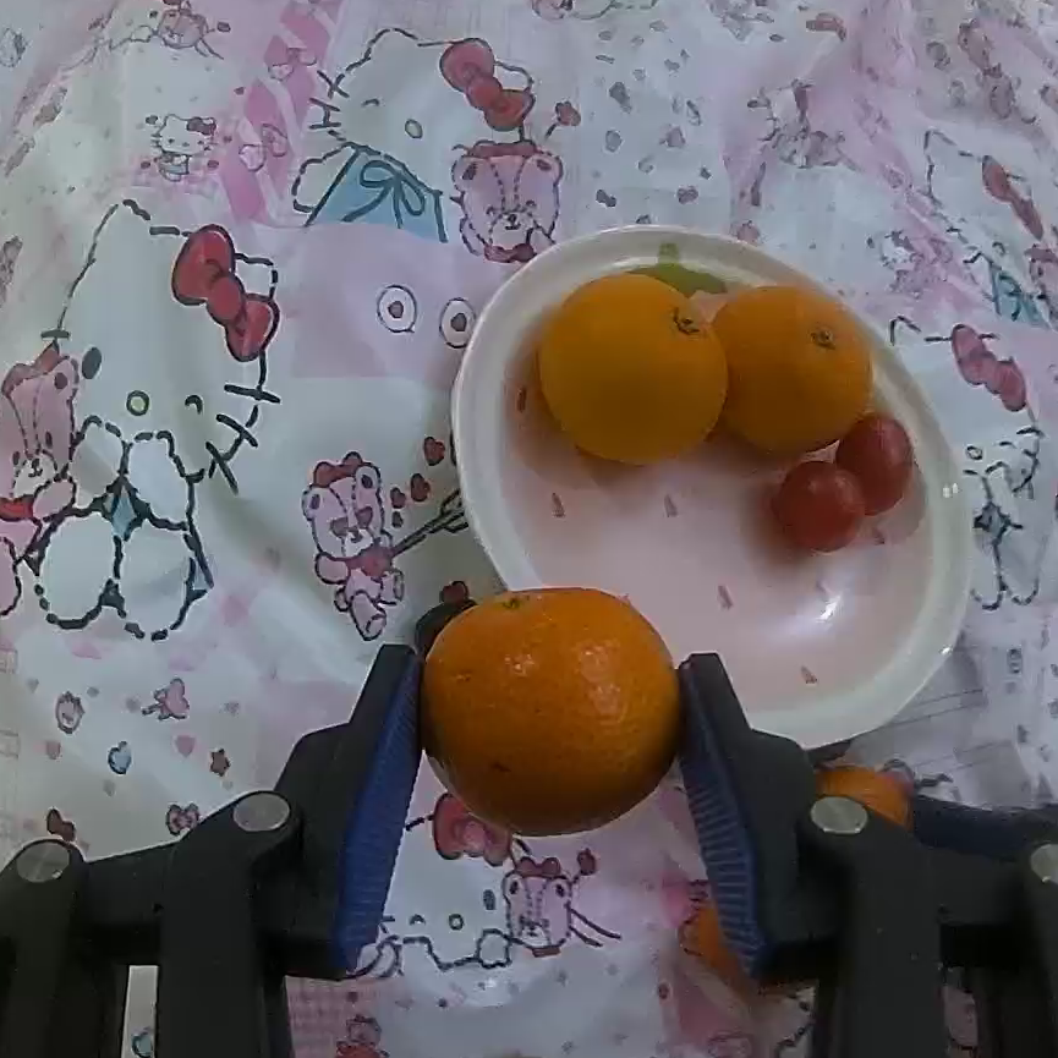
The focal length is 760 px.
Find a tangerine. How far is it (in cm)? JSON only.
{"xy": [796, 349], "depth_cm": 23.9}
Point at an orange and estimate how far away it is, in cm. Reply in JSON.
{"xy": [544, 691], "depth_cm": 10.1}
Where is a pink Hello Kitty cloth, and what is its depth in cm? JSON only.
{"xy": [361, 12], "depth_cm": 30.1}
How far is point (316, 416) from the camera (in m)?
0.221
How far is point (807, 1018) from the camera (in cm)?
18.7
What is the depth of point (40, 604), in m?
0.171
